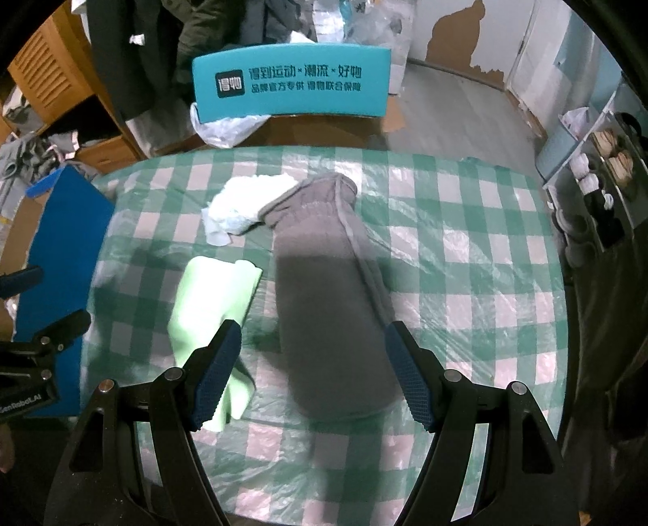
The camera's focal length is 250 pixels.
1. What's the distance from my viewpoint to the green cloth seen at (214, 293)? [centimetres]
23.5 centimetres
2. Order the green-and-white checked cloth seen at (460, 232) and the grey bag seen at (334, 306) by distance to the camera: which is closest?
The grey bag
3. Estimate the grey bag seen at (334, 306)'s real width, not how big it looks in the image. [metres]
0.092 metres
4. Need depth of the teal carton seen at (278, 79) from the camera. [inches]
13.1 inches
